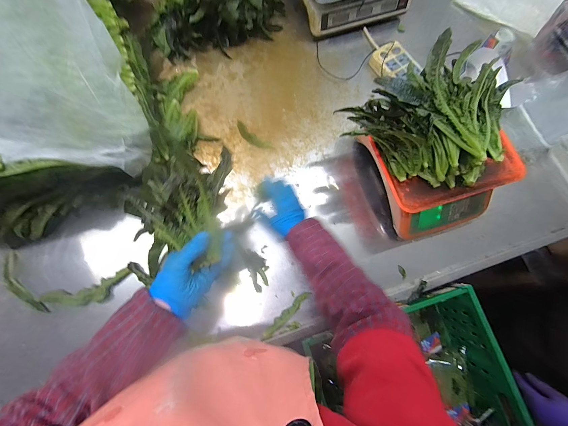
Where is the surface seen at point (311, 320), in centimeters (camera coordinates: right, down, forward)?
(5.9, 23.3, 53.3)

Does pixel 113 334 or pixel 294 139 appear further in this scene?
pixel 294 139

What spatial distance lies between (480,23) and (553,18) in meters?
0.234

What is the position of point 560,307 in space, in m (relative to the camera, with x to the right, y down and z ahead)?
(0.806, 0.276, 0.717)

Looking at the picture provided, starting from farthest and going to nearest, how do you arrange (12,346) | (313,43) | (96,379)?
(313,43), (12,346), (96,379)

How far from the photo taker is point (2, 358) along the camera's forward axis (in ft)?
1.642

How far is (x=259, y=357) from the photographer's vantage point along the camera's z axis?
0.308 meters

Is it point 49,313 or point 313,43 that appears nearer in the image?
point 49,313

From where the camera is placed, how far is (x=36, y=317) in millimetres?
508

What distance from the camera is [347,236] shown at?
0.598m

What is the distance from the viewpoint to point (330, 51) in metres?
0.731

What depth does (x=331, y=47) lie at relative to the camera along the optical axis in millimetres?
734

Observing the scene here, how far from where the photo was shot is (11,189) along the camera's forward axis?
46.1 cm

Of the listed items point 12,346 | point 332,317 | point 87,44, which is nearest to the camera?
point 332,317

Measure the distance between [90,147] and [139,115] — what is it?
104 mm

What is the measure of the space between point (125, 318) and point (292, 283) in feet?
1.049

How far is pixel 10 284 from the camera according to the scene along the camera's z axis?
516 mm

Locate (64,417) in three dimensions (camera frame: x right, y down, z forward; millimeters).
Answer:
(-233, 218, 262)

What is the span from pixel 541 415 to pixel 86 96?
113.2cm

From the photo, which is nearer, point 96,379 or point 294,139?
point 96,379

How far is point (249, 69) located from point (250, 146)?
240mm

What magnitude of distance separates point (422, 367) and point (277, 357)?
169 millimetres

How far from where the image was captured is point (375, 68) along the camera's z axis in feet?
2.289
